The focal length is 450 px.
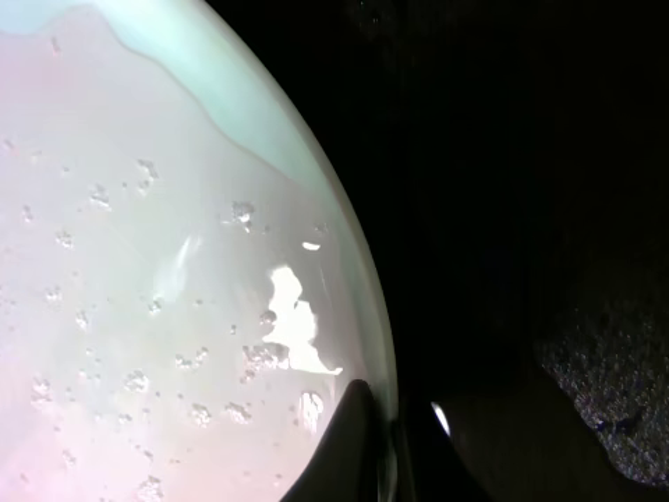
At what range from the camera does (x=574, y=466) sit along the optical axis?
9.7 cm

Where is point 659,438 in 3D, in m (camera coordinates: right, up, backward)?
(0.069, -0.040, -0.090)

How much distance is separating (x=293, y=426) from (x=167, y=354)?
36 mm

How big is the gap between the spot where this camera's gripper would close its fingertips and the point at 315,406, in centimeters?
1.9

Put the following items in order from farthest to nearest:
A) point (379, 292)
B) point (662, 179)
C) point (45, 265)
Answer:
1. point (45, 265)
2. point (379, 292)
3. point (662, 179)

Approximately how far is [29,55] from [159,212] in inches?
1.63

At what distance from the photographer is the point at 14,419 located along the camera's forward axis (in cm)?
13.4

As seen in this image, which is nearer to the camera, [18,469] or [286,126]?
[286,126]

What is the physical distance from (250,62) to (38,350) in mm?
96

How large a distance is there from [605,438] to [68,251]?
5.21 inches

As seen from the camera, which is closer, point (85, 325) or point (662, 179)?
point (662, 179)

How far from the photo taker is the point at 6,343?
0.128 m

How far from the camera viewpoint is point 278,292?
0.346 ft

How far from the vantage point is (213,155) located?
100 mm

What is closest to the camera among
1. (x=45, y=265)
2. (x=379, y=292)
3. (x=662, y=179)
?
(x=662, y=179)

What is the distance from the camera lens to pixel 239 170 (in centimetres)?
10.0

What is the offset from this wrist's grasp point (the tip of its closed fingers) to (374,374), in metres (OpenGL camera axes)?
(0.001, 0.007, -0.004)

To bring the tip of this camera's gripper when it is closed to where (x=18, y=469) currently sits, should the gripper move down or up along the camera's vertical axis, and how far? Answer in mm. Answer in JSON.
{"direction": "down", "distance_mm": 28}

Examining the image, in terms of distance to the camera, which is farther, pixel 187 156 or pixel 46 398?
pixel 46 398

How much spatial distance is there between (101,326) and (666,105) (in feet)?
0.435

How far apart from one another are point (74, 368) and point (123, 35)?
0.085 metres

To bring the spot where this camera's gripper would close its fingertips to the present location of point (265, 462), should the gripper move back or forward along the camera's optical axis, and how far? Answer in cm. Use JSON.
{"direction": "forward", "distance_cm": 2.2}

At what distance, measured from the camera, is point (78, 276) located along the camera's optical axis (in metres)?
0.118

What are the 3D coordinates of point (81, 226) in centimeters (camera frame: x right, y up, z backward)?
(-6.0, 0.6, -11.3)

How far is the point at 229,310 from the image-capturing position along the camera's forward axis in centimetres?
10.9

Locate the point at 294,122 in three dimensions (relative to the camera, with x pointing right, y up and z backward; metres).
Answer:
(-0.008, 0.026, -0.093)

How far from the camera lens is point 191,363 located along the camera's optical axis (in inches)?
4.54
